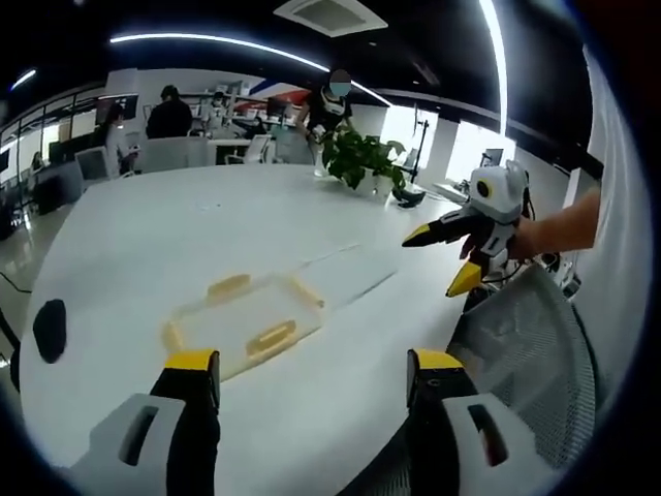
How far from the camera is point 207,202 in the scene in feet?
1.77

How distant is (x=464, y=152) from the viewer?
3.61 metres

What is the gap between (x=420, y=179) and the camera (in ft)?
14.40

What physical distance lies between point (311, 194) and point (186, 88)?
4.50m

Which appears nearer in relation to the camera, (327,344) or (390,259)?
(327,344)

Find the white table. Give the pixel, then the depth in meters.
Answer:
[155,238], 0.345 meters

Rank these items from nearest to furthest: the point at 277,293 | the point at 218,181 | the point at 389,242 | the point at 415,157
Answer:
the point at 277,293
the point at 389,242
the point at 218,181
the point at 415,157

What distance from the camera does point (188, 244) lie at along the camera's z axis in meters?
0.35

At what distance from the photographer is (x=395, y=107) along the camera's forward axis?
165.46 inches

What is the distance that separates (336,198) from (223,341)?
614 mm

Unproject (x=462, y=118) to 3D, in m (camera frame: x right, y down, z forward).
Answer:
(2.941, -2.828, 3.382)

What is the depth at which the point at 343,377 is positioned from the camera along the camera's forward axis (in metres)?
0.20

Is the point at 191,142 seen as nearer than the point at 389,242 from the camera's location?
No

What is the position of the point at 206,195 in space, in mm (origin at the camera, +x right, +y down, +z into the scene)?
(-364, -165, 584)

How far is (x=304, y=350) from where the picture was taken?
0.738 feet

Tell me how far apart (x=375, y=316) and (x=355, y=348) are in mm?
66

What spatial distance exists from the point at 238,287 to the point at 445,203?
4.328ft

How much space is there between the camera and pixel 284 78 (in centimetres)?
343.5
